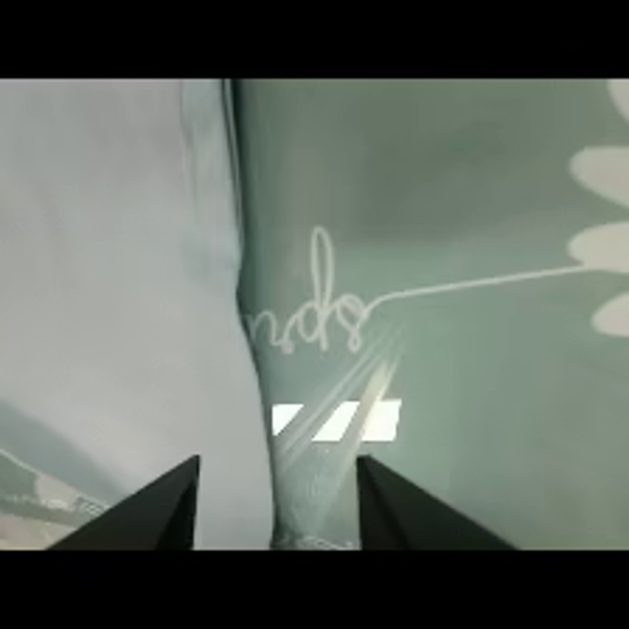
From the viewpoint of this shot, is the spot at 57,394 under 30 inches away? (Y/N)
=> Y
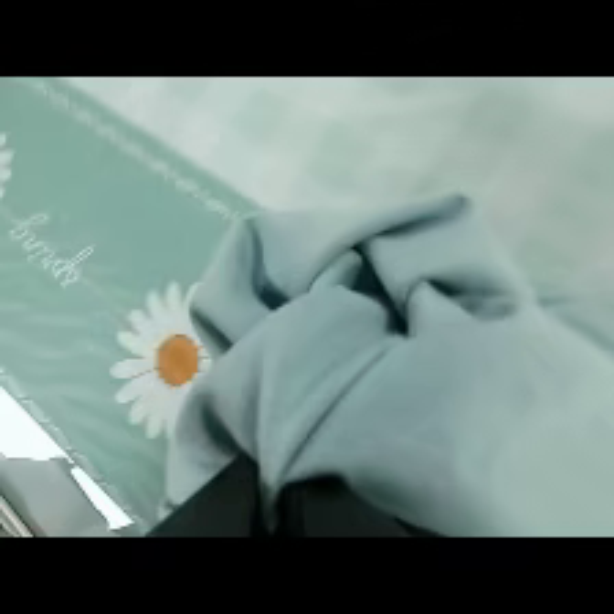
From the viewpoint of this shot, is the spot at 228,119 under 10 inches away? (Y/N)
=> N
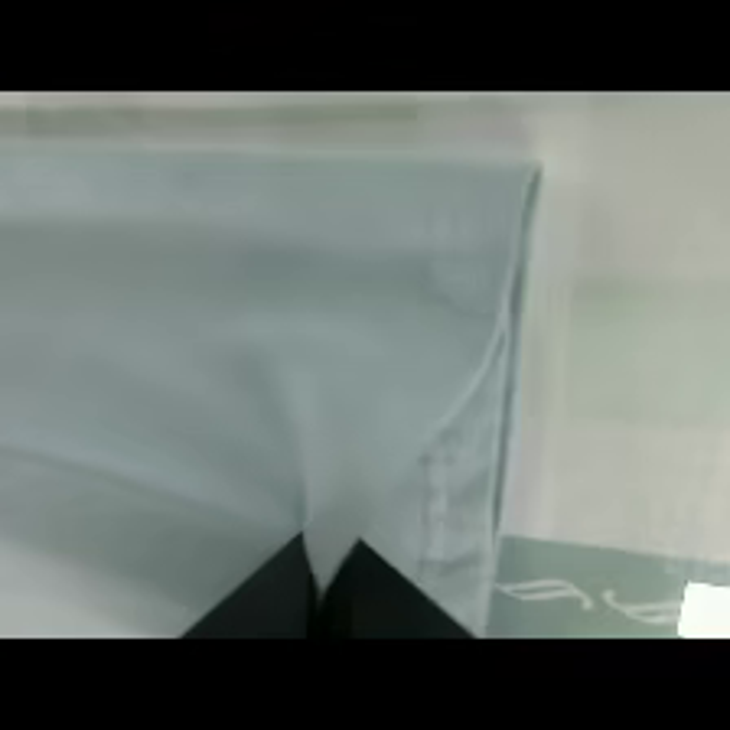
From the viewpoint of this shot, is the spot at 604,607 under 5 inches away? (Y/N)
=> N
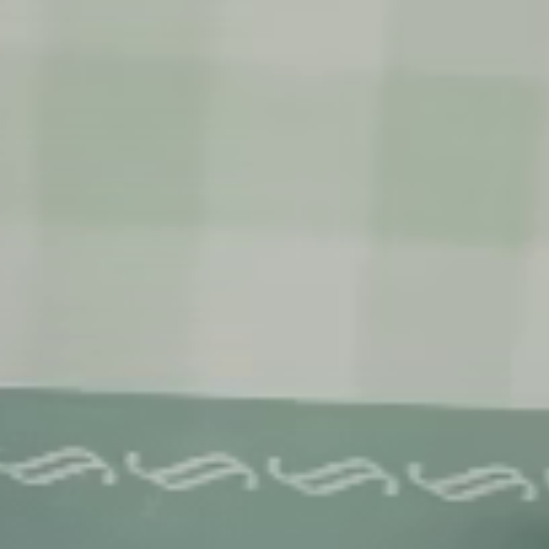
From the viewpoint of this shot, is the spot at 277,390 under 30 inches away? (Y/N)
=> Y
